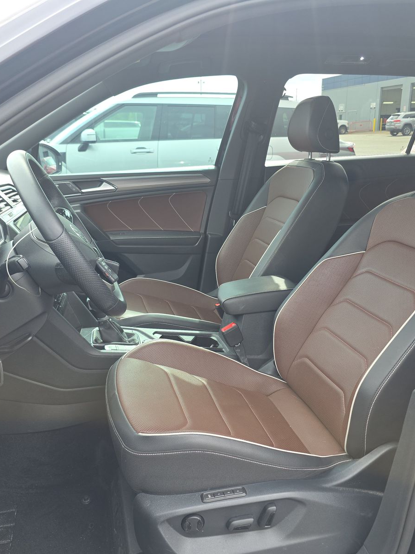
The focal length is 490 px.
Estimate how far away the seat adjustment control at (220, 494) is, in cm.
89.9
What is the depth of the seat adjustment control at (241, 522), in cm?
90.9
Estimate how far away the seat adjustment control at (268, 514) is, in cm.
91.9
